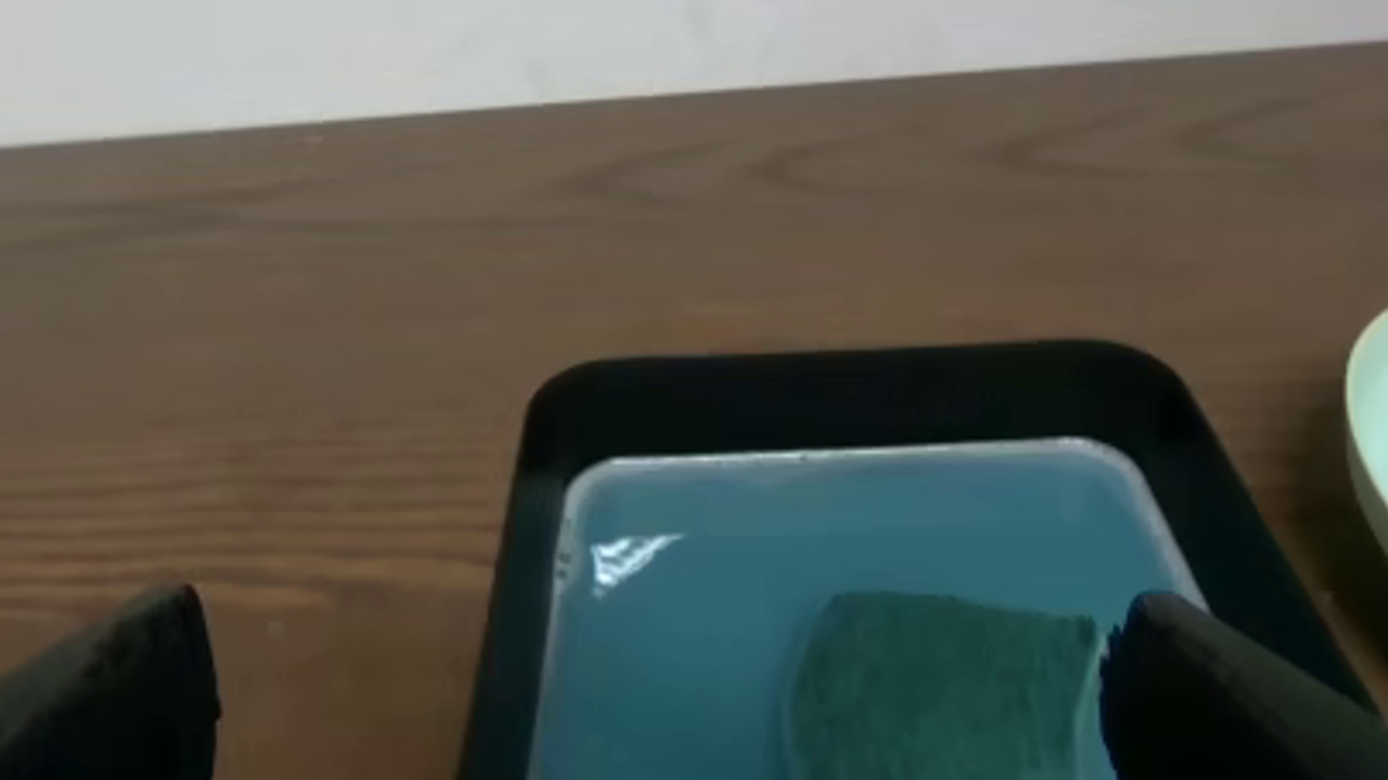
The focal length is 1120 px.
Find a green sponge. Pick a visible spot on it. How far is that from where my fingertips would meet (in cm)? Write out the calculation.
Where the fingertips would meet: at (652, 649), depth ≈ 9.5 cm
Green sponge: at (946, 682), depth ≈ 24.8 cm
Ahead = object depth - fingertip depth = 24.8 - 9.5 = 15.3 cm
Right of the fingertips ≈ 6.4 cm
Down from the fingertips ≈ 6.2 cm
Distance = √(ahead² + right² + down²) = √(15.3² + 6.4² + 6.2²) = 17.7 cm
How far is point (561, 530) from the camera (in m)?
0.326
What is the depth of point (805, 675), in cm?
25.6
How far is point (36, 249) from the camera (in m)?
0.519
